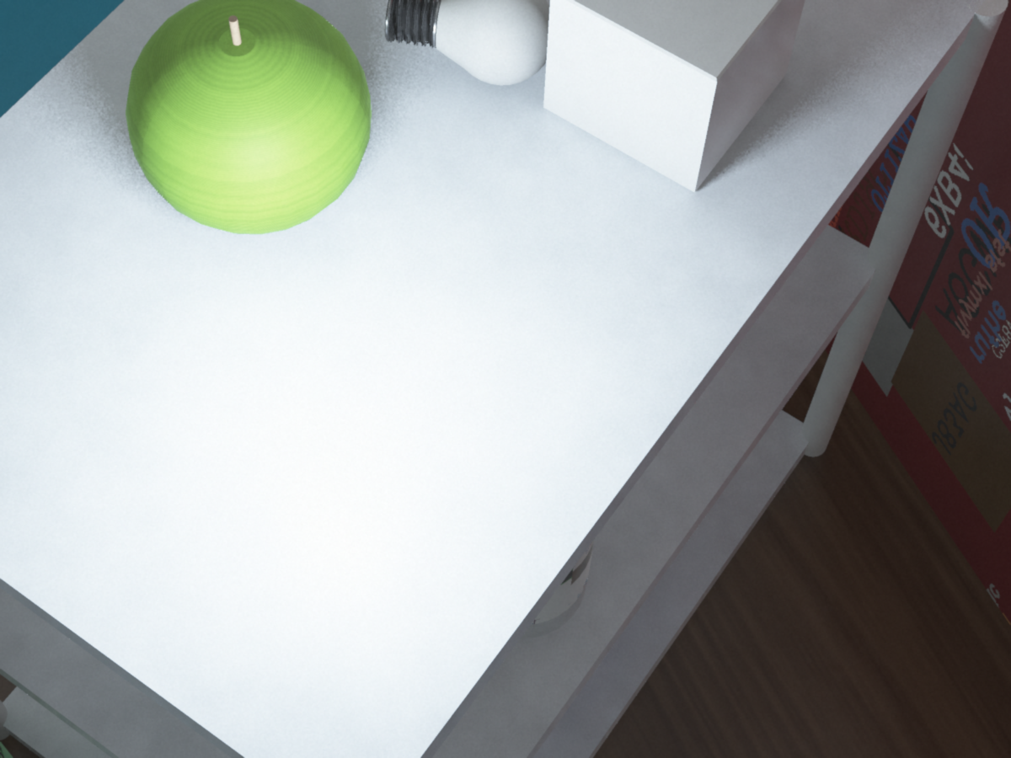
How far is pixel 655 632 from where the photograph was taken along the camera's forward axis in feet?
2.787

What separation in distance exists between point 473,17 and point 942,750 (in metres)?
0.458

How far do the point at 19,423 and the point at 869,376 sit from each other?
0.504m

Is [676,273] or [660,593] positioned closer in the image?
[676,273]

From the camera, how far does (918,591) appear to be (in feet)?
2.878

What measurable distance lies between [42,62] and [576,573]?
1.346m

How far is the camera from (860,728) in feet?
2.767

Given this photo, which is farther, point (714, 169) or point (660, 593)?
point (660, 593)

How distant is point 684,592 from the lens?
0.859 metres

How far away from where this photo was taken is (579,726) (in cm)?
82.7

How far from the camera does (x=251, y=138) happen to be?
19.84 inches

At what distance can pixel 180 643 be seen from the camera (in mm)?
493

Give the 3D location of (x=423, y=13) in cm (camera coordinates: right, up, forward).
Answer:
(-2.7, 11.8, 57.2)

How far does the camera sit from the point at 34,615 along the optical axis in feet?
2.204

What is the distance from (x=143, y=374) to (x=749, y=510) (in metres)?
0.423

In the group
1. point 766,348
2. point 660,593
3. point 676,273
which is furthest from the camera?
point 660,593

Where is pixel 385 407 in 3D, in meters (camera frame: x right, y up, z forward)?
(-0.036, -0.008, 0.529)

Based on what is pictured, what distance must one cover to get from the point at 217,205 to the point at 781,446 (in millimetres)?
450

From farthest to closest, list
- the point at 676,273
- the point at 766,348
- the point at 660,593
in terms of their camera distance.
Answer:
the point at 660,593 → the point at 766,348 → the point at 676,273

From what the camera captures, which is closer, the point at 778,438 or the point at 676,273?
the point at 676,273

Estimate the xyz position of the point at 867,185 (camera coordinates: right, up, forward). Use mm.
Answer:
(169, 90, 822)

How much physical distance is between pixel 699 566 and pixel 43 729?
0.322m

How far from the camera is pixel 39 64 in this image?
181.8 centimetres
